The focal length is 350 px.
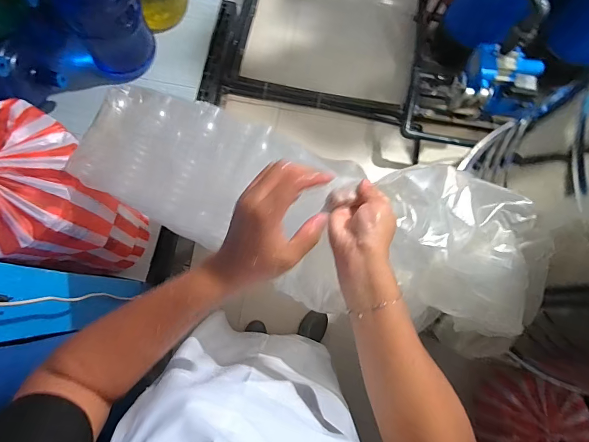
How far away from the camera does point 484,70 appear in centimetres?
124.8

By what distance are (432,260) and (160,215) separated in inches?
17.94

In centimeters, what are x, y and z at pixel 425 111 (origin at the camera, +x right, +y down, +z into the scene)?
(57.0, -48.0, 161.1)

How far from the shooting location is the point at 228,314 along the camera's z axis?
4.530 ft

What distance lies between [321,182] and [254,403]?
8.35 inches

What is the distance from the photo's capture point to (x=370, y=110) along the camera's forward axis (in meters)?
1.56

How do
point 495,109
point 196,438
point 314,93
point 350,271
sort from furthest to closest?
point 314,93 → point 495,109 → point 350,271 → point 196,438

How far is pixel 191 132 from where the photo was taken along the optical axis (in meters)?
0.60

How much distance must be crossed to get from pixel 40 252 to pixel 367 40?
61.90 inches

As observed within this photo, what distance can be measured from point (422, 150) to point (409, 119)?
0.29m

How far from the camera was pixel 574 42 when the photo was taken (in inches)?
50.40

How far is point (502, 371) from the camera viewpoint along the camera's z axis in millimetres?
1280

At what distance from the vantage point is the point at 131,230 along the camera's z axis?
987 mm

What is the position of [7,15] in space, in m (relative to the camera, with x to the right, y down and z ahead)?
(-0.937, -0.671, 1.066)

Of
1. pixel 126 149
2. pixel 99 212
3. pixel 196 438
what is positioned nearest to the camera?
pixel 196 438

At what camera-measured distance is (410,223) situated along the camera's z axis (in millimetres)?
470

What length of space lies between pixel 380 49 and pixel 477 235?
145.5 cm

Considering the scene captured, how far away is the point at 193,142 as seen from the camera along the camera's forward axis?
59.2cm

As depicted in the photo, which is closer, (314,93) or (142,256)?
(142,256)

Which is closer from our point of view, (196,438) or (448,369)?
(196,438)

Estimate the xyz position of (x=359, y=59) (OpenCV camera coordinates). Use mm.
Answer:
(291, -738, 1650)

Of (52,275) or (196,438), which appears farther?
(52,275)

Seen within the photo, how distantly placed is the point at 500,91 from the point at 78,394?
1534mm
